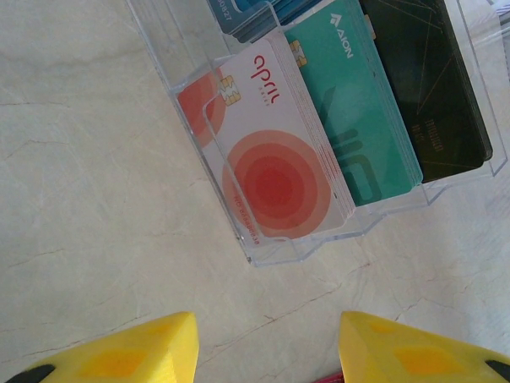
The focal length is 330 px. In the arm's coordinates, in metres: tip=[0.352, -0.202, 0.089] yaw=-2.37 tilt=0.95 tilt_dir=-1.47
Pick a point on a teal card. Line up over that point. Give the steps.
Teal card: at (333, 46)
Where the gripper would land: (163, 313)
Gap right in the picture ≈ 0.035 m
Gap up in the picture ≈ 0.107 m
Picture right, in the arm's axes = (cos(yaw), sin(yaw)) = (cos(-2.37), sin(-2.37)) = (-0.717, -0.697)
Picture up, in the arm's axes = (-sin(yaw), cos(yaw)) = (0.697, -0.717)
Move = gap right × picture right + gap up × picture up = 0.035 × (-0.717, -0.697) + 0.107 × (0.697, -0.717) = (0.049, -0.101) m
New position = tip + move = (0.352, -0.202) + (0.049, -0.101) = (0.401, -0.303) m
Distance to move = √(0.049² + (-0.101)²) = 0.112 m
Lined up before the move (within 0.02 m)? 0.112 ≥ 0.02, so no
